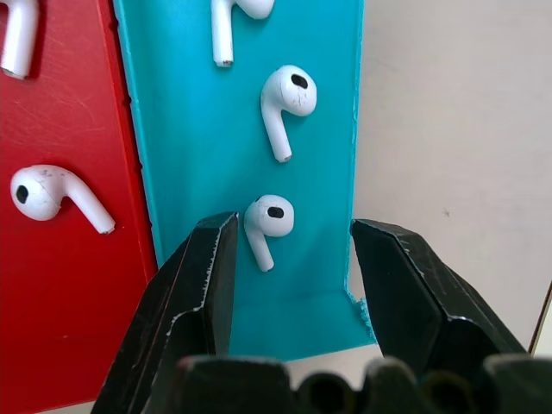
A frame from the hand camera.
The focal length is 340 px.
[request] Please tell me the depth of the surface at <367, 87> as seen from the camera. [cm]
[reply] approximately 12.0 cm
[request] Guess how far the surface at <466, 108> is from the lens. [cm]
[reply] approximately 13.5 cm
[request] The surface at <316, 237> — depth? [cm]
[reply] approximately 12.6 cm
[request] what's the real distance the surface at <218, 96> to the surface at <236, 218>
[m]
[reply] approximately 0.038 m
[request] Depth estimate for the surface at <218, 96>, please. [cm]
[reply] approximately 10.5 cm
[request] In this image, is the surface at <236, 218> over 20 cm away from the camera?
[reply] no
